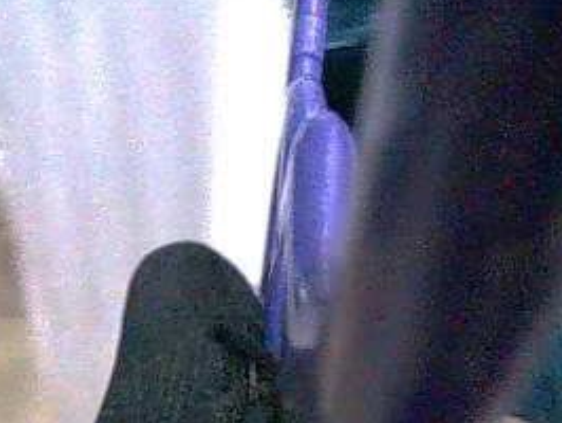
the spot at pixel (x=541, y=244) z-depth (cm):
7.8
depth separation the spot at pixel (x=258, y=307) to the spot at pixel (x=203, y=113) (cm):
33.2
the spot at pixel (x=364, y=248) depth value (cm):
8.4
